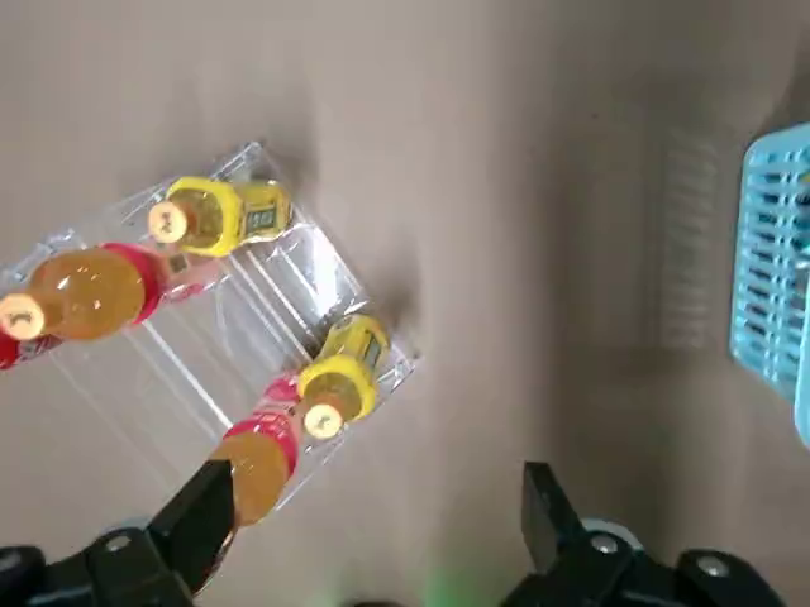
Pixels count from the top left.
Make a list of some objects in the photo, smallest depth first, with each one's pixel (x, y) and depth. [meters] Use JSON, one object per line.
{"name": "orange juice bottle", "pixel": [90, 294], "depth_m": 0.327}
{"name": "yellow label bottle", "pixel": [201, 216], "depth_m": 0.368}
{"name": "orange juice bottle", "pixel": [261, 449], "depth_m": 0.381}
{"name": "yellow label bottle", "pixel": [337, 388], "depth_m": 0.406}
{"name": "light blue plastic basket", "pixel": [770, 329], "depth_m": 0.487}
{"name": "clear plastic tray", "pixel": [170, 386], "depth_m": 0.619}

